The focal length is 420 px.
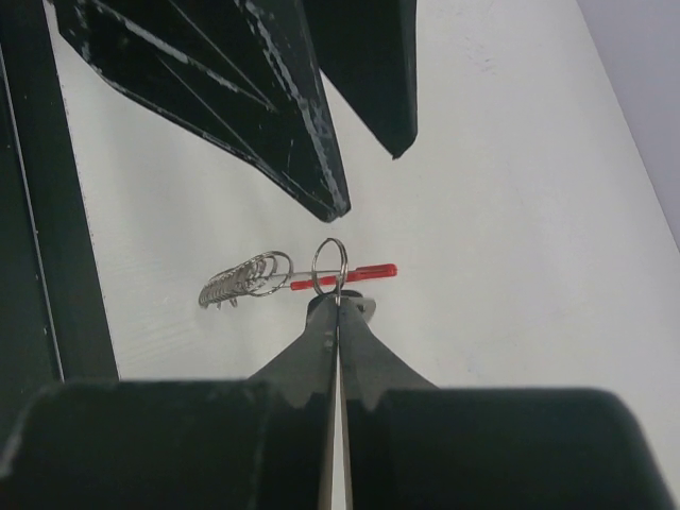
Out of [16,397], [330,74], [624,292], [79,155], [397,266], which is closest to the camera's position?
[330,74]

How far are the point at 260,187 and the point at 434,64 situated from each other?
0.272 metres

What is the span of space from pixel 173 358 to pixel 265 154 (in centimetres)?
25.0

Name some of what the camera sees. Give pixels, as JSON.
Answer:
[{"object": "thin silver split ring", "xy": [330, 260]}]

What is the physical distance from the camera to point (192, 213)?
349mm

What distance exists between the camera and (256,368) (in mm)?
339

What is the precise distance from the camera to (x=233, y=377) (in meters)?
0.330

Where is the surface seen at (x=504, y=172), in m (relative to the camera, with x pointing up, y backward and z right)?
(0.104, -0.489, 0.193)

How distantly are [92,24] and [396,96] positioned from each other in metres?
0.088

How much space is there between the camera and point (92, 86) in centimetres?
34.4

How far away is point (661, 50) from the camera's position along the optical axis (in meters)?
0.552

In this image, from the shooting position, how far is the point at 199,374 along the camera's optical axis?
0.323 meters

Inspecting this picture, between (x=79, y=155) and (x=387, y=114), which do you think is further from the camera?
(x=79, y=155)

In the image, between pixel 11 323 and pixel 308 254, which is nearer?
pixel 11 323

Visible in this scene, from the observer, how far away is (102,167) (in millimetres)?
332

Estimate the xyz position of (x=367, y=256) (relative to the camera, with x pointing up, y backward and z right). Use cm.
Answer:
(0.4, -39.9, 2.5)

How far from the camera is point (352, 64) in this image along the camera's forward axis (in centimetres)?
13.9

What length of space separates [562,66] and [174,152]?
537 mm
